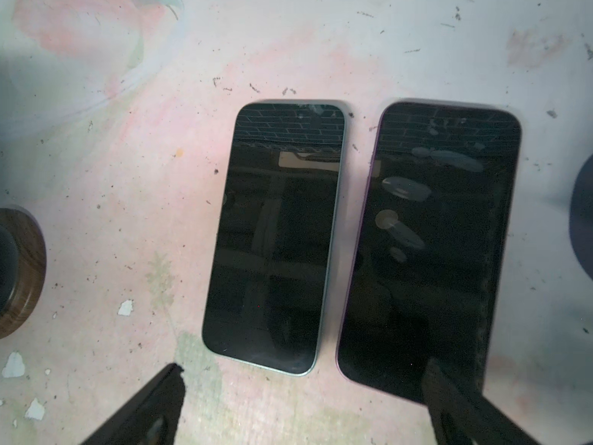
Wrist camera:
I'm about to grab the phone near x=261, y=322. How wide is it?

The phone near x=261, y=322: about 7.0 cm.

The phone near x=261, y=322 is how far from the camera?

Approximately 14.8 cm.

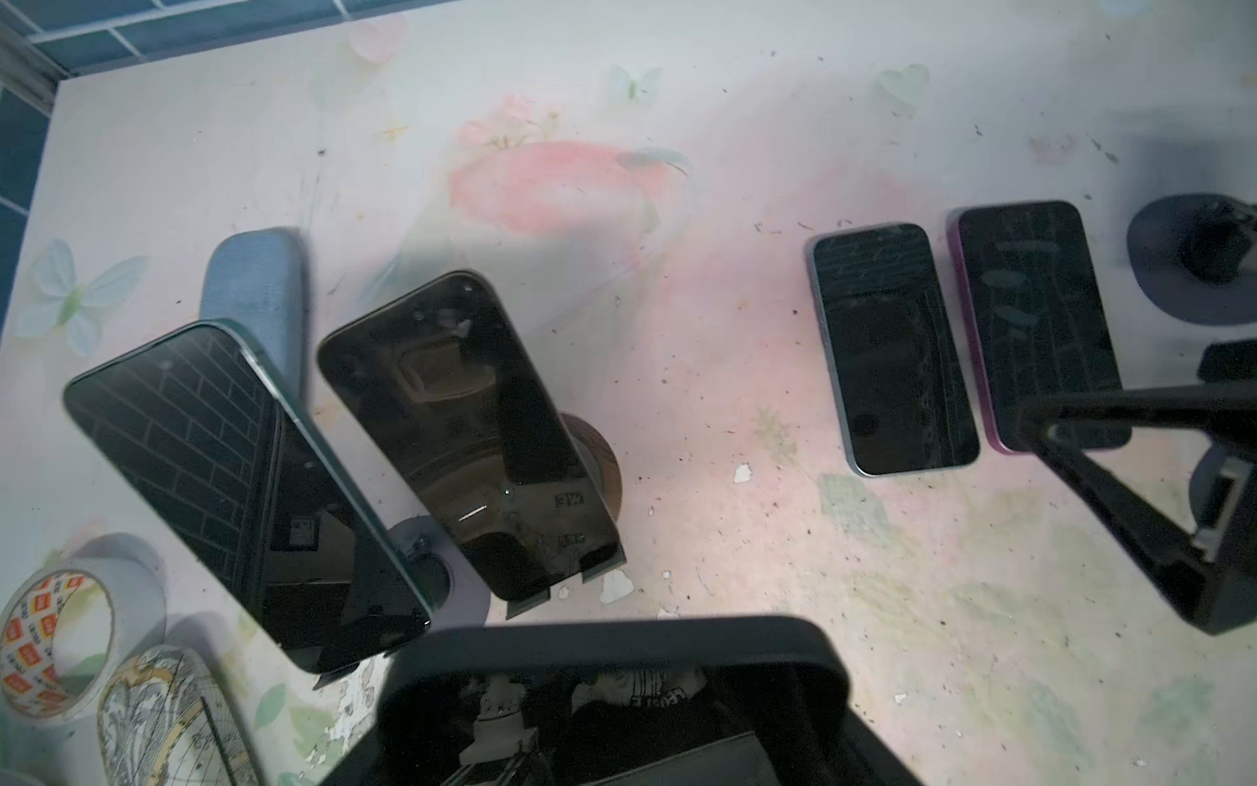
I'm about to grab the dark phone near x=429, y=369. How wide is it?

The dark phone near x=429, y=369: about 7.0 cm.

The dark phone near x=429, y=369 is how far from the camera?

Approximately 17.0 cm.

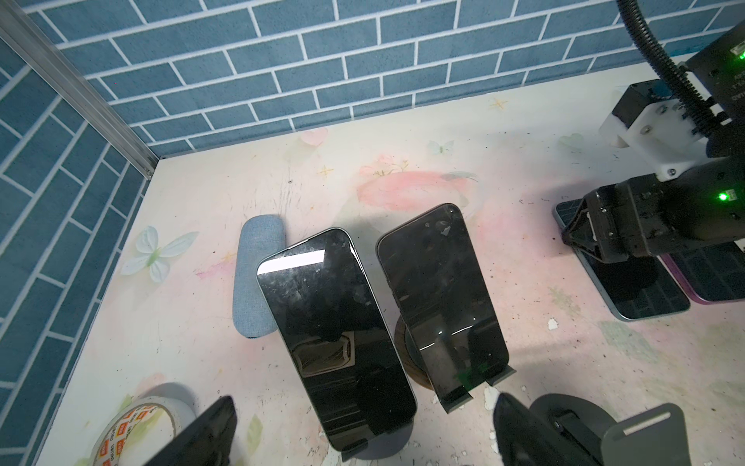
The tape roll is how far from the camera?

Approximately 28.5 cm.

